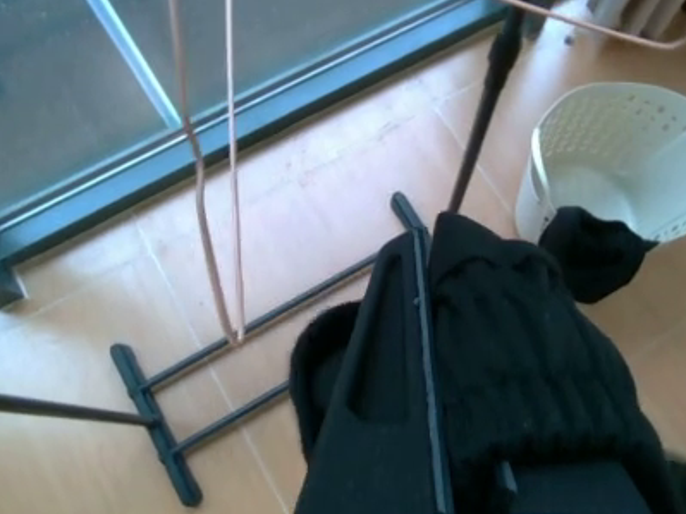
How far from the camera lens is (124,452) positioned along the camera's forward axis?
1228 millimetres

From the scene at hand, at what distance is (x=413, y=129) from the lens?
4.501ft

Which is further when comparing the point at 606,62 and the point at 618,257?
the point at 606,62

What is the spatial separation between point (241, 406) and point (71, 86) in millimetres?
706

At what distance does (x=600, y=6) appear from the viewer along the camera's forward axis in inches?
51.82

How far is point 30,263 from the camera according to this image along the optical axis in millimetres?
1325

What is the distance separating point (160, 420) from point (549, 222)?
89.6 cm

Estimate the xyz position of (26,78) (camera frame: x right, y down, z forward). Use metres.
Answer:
(-0.533, -0.303, 1.019)

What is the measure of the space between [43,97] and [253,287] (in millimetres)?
538

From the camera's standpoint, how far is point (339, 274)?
50.83 inches

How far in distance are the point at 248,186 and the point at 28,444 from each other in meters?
0.729

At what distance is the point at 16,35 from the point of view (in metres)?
0.948

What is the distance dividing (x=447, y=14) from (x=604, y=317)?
2.747 ft

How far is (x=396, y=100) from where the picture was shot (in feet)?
4.599

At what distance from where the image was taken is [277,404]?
1.239 m

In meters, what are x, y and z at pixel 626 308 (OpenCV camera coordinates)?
(0.684, 0.123, 1.298)

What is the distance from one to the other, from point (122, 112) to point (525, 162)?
911 millimetres

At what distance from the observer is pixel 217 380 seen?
1248 millimetres

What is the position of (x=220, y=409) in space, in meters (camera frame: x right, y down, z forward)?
(-0.259, 0.330, 1.237)
